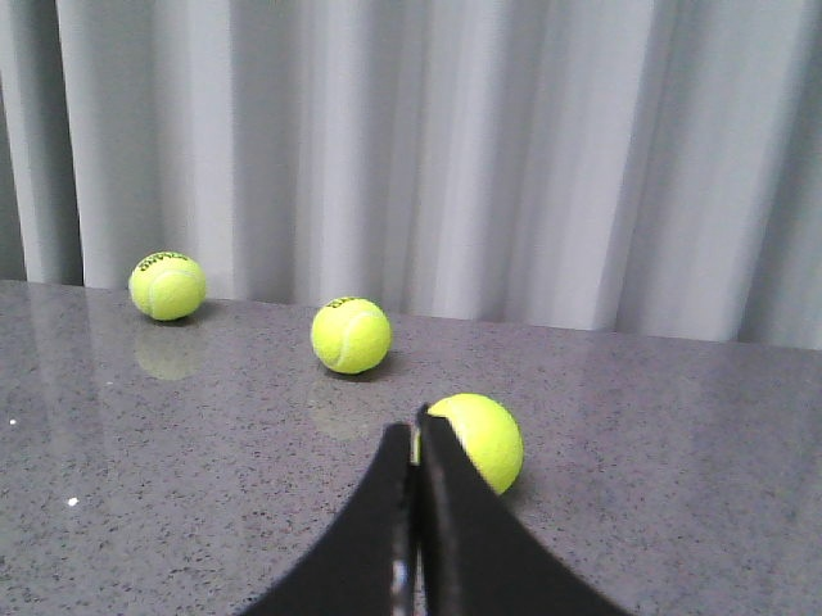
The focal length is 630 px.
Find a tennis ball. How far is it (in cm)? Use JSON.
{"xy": [349, 327], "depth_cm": 51.7}
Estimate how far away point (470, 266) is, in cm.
68.0
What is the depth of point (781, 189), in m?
0.666
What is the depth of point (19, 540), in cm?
34.1
